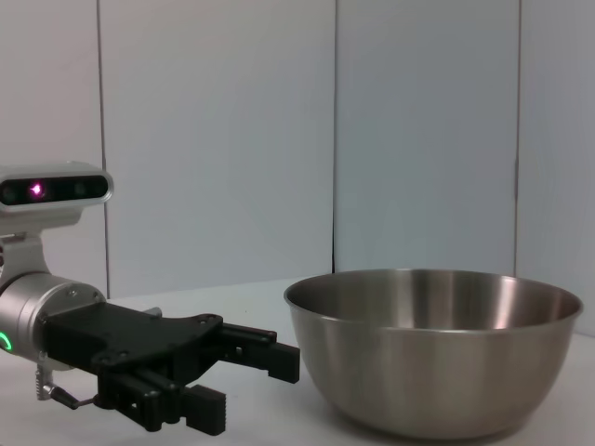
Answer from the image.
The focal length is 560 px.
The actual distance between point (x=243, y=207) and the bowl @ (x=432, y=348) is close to 62.1 cm.
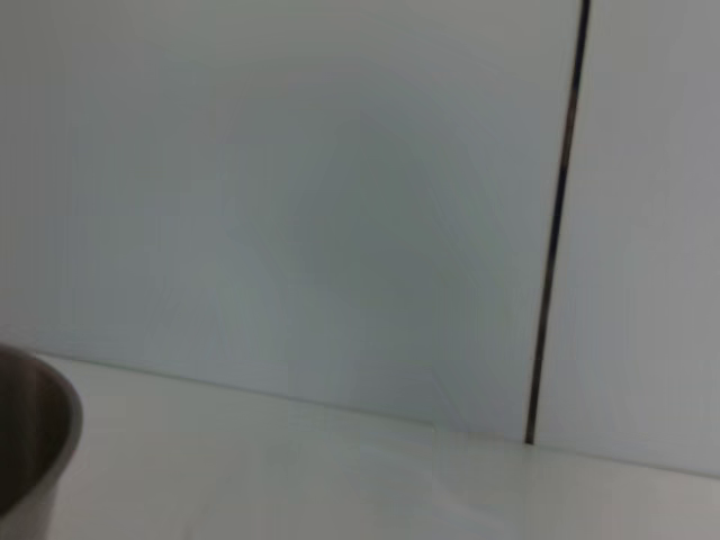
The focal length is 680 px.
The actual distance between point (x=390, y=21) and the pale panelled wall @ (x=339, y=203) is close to 10.6 cm.
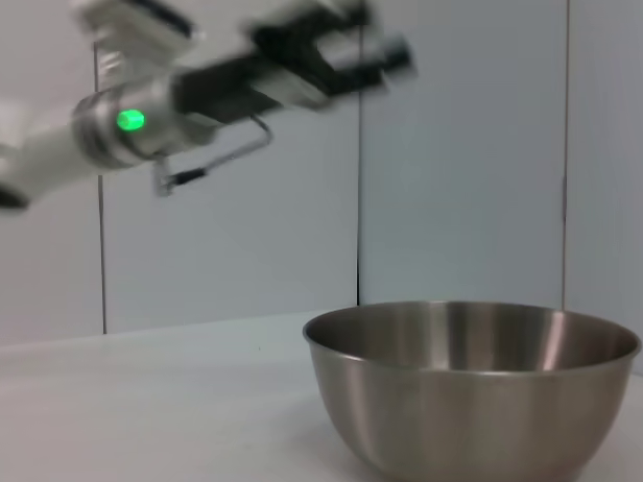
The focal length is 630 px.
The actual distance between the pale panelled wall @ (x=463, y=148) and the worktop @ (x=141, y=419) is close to 51.6 cm.
